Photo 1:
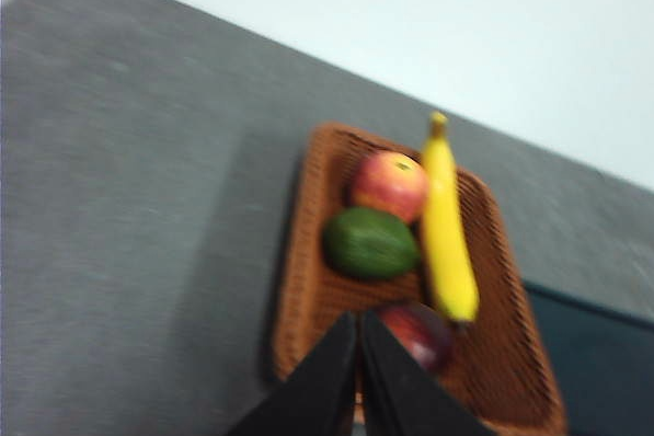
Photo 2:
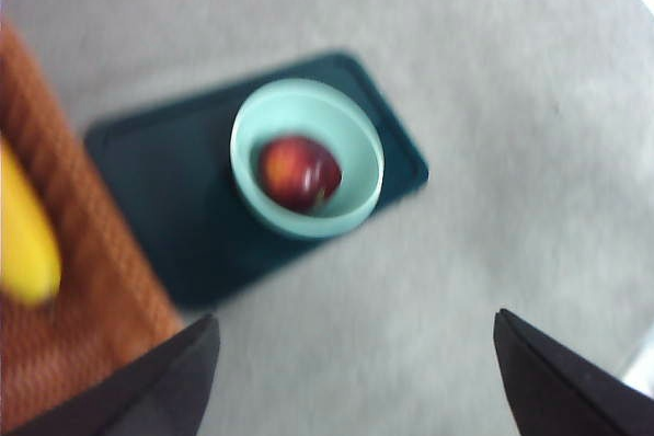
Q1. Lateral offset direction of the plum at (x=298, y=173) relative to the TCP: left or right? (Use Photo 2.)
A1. left

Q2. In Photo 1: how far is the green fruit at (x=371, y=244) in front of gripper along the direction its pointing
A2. about 240 mm

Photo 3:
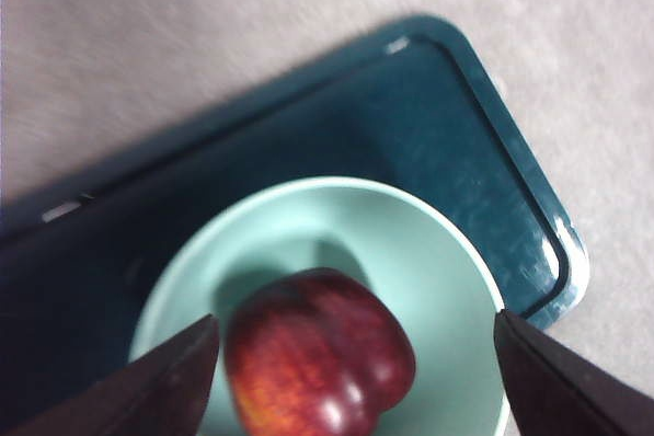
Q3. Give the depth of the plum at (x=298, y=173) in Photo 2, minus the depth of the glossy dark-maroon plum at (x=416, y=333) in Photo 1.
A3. 60 mm

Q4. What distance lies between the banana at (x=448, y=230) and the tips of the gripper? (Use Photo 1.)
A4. about 320 mm

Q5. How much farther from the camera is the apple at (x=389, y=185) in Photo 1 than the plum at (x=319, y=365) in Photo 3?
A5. 261 mm

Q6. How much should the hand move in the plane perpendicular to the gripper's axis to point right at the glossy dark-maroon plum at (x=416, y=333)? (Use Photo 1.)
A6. right by 36 mm; down by 116 mm

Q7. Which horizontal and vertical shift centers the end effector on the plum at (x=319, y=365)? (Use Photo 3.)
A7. left by 14 mm; down by 32 mm

